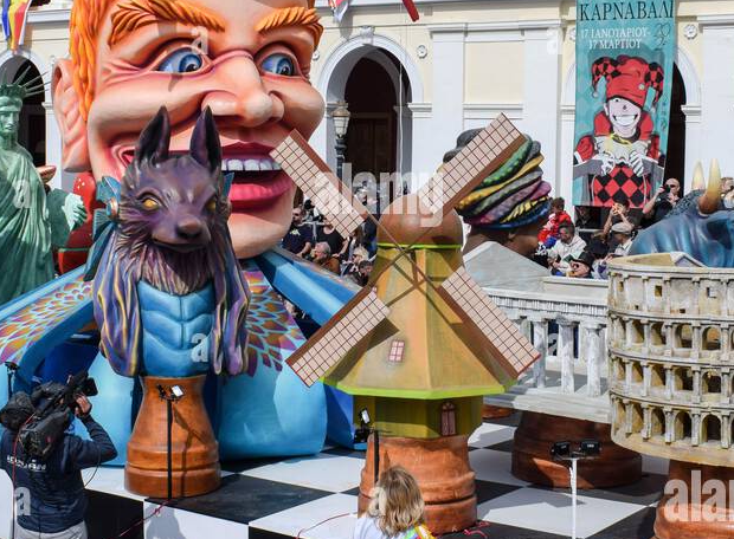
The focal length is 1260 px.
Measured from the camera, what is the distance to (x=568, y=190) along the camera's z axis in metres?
18.2

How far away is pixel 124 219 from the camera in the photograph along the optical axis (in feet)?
22.1

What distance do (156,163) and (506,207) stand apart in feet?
8.64

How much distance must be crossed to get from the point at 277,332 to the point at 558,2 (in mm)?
11669

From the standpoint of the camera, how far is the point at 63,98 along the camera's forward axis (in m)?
8.28

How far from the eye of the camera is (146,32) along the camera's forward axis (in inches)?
291

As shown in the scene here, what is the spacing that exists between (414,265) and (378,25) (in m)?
14.4

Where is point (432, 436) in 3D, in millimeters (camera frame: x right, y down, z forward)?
(327, 832, 6292)

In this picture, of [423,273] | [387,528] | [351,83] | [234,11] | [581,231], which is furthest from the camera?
[351,83]

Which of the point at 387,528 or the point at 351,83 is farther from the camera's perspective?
the point at 351,83

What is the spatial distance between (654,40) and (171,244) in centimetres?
1205

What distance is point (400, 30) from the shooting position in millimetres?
19925

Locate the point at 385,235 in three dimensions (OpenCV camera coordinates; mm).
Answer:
(91, -168, 6271)

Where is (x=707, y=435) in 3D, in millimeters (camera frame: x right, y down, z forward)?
(1456, 711, 5404)

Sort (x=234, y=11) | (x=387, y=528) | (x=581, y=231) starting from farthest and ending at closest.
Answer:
1. (x=581, y=231)
2. (x=234, y=11)
3. (x=387, y=528)

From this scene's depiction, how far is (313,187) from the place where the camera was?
248 inches

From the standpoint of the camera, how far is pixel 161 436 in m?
6.90

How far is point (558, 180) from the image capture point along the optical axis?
18.4 m

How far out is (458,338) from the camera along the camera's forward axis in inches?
247

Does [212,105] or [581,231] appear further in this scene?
[581,231]

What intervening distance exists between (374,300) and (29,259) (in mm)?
4456

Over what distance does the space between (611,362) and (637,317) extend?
32 centimetres

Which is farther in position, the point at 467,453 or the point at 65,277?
the point at 65,277
